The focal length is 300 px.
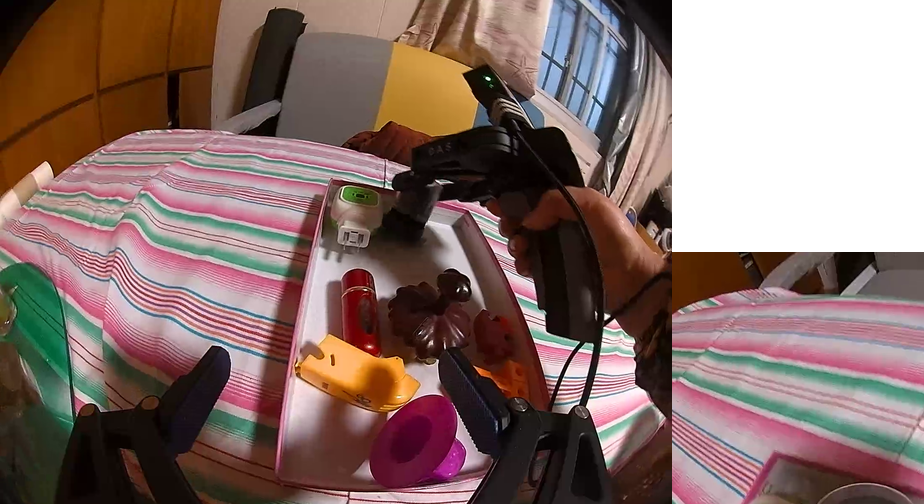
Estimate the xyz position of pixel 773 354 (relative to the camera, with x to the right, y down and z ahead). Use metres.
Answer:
(-0.029, -0.027, 0.338)

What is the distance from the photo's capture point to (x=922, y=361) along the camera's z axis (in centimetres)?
23.1

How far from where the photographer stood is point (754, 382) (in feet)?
1.038

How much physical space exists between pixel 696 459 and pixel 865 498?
0.216 metres

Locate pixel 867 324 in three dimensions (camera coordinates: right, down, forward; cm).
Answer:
(7.1, -5.8, 30.2)

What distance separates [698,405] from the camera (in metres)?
0.341

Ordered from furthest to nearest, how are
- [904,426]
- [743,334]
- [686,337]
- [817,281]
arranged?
[817,281]
[686,337]
[743,334]
[904,426]

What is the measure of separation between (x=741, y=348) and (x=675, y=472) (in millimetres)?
178

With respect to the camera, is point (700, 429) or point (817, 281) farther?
point (817, 281)

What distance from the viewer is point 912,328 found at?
0.874 feet

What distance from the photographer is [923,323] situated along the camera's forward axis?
267 mm

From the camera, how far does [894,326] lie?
281 millimetres

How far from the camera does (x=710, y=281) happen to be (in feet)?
3.172

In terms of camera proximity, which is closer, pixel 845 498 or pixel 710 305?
pixel 845 498

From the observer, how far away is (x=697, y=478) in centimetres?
25.6

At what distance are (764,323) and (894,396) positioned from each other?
0.243m

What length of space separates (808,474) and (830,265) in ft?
3.748

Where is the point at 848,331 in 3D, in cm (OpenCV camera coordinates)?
(5.1, -4.9, 30.6)

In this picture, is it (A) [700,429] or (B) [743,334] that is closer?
(A) [700,429]

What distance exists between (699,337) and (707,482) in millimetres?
311

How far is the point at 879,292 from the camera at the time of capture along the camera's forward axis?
74.1cm

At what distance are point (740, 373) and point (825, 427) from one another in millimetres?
154

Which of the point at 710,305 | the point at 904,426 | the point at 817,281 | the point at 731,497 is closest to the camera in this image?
the point at 904,426
